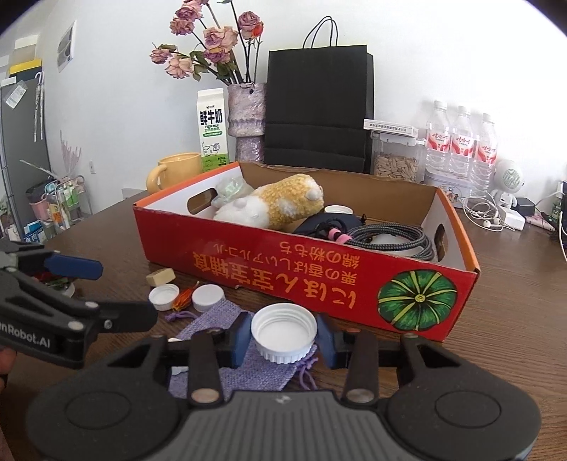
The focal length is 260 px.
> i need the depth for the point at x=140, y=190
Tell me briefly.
About 112.3 cm.
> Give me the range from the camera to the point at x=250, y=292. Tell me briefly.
Depth: 24.0 cm.
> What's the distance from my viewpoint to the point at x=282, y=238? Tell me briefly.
Close to 19.0 cm.
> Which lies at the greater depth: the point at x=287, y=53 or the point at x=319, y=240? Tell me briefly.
the point at x=287, y=53
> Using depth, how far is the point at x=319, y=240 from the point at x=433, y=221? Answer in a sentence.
It's about 21.1 cm.
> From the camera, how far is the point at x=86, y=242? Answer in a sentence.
The point at x=86, y=242 sits about 34.2 cm away.
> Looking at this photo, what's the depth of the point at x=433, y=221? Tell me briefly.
Around 30.1 cm.
